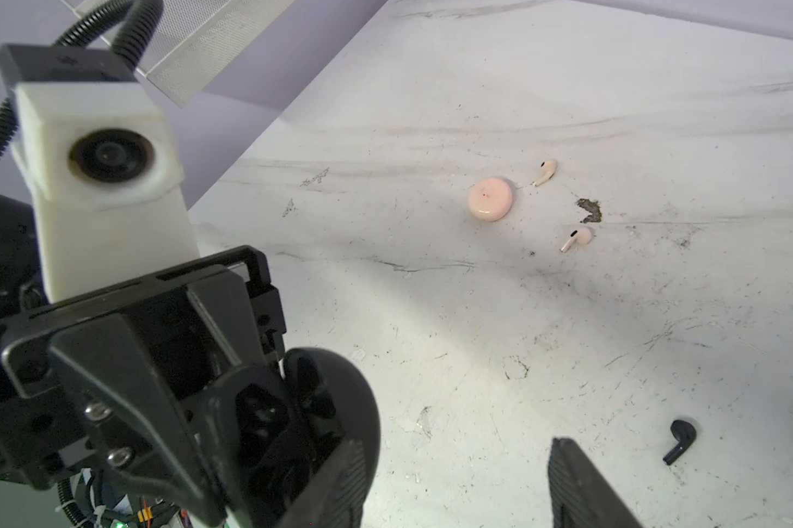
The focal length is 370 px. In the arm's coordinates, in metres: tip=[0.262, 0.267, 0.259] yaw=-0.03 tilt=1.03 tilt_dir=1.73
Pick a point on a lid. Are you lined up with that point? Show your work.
Lid: at (331, 386)
Where the gripper would land if it went straight down: (541, 478)
Gap right in the image ≈ -0.035 m
Gap up in the image ≈ 0.017 m
Image right, in the arm's axes = (cos(yaw), sin(yaw)) = (cos(-0.03), sin(-0.03)) = (1.000, -0.030)
Image up, in the arm's axes = (-sin(yaw), cos(yaw)) = (0.030, 1.000)
Move = gap right × image right + gap up × image up = -0.035 × (1.000, -0.030) + 0.017 × (0.030, 1.000) = (-0.034, 0.018) m
Target = tip + move = (0.262, 0.267) + (-0.034, 0.018) = (0.228, 0.285) m
Distance to move = √((-0.034)² + 0.018²) = 0.038 m
Lined up (within 0.02 m)? 0.038 ≥ 0.02, so no
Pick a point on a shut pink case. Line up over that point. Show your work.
Shut pink case: at (490, 199)
Where the gripper would land if it went straight down: (541, 478)
Gap right in the image ≈ -0.024 m
Gap up in the image ≈ 0.244 m
Image right, in the arm's axes = (cos(yaw), sin(yaw)) = (cos(-0.03), sin(-0.03)) = (1.000, -0.030)
Image up, in the arm's axes = (-sin(yaw), cos(yaw)) = (0.030, 1.000)
Move = gap right × image right + gap up × image up = -0.024 × (1.000, -0.030) + 0.244 × (0.030, 1.000) = (-0.017, 0.245) m
Target = tip + move = (0.262, 0.267) + (-0.017, 0.245) = (0.245, 0.512) m
Distance to move = √((-0.017)² + 0.245²) = 0.246 m
Lined up before the move (within 0.02 m)? 0.246 ≥ 0.02, so no
